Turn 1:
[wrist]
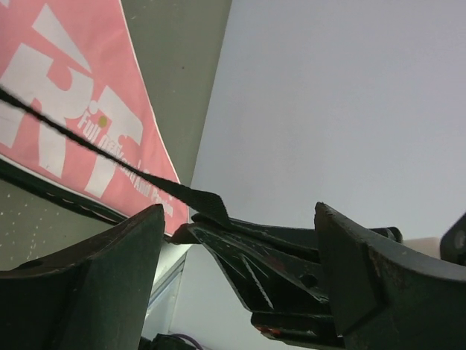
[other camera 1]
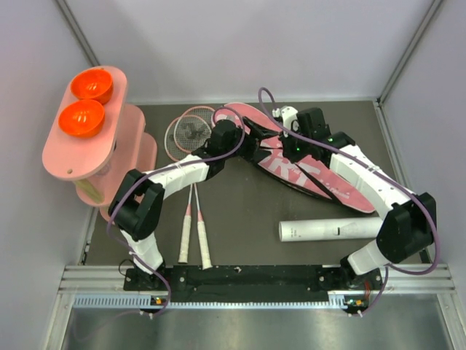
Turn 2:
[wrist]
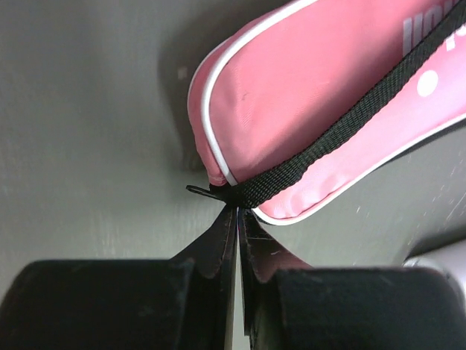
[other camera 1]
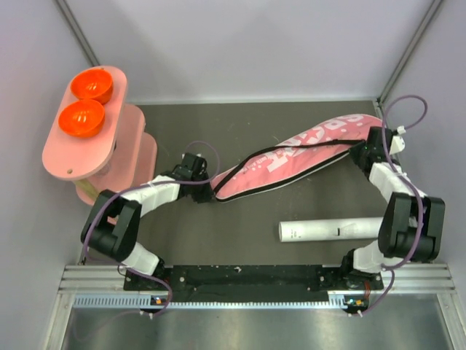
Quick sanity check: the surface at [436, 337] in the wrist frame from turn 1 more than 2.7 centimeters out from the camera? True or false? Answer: True.
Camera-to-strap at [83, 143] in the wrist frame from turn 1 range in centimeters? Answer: Relative to the camera, the strap at [83, 143] in the wrist frame from turn 1 sits at a depth of 27 centimeters.
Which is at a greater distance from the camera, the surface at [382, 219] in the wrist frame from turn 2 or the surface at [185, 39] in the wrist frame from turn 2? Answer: Checking the surface at [382, 219] in the wrist frame from turn 2 against the surface at [185, 39] in the wrist frame from turn 2, the farther from the camera turns out to be the surface at [382, 219] in the wrist frame from turn 2.
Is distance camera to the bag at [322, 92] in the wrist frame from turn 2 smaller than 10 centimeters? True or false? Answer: False.
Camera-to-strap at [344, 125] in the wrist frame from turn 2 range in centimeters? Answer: The camera is separated from the strap at [344, 125] in the wrist frame from turn 2 by 15 centimeters.
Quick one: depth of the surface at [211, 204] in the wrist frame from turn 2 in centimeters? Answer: Measured from the camera, the surface at [211, 204] in the wrist frame from turn 2 is 16 centimeters away.
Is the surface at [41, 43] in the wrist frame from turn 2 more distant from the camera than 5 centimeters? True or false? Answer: True.
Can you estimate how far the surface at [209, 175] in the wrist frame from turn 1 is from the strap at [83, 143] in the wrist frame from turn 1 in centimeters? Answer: Taking depth into account, the strap at [83, 143] in the wrist frame from turn 1 and the surface at [209, 175] in the wrist frame from turn 1 are 46 centimeters apart.
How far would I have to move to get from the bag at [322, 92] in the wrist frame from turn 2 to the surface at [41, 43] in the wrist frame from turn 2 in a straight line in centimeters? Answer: The straight-line distance between the bag at [322, 92] in the wrist frame from turn 2 and the surface at [41, 43] in the wrist frame from turn 2 is 12 centimeters.
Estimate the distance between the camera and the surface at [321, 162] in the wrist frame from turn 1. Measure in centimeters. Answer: From the look of it, the surface at [321, 162] in the wrist frame from turn 1 is 65 centimeters from the camera.
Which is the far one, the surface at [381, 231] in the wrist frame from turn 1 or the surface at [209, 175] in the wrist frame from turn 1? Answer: Between the surface at [209, 175] in the wrist frame from turn 1 and the surface at [381, 231] in the wrist frame from turn 1, the one that lies farther from the camera is the surface at [209, 175] in the wrist frame from turn 1.
